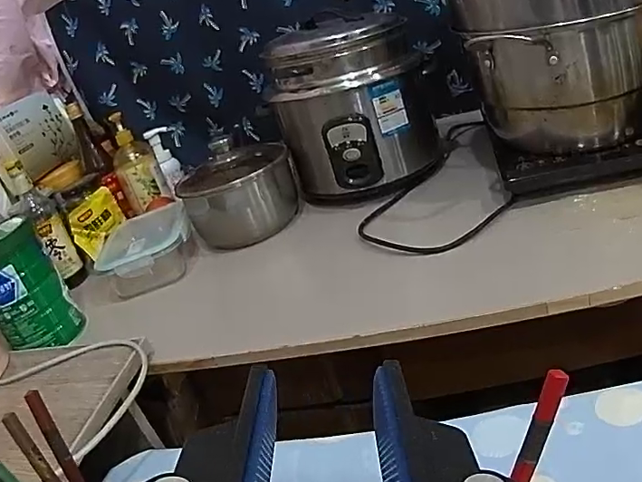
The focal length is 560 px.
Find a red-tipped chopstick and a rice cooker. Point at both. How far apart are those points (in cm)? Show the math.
Red-tipped chopstick: at (553, 390), depth: about 19.9 cm
Rice cooker: at (347, 95), depth: about 77.1 cm
Offset across the image: about 27.1 cm
Depth offset = 77.1 - 19.9 = 57.2 cm
Total distance = sqrt(offset across the image^2 + depth offset^2) = sqrt(27.1^2 + 57.2^2) = 63.3 cm
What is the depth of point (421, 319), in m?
0.555
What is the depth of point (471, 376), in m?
0.691
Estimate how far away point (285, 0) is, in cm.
98.3
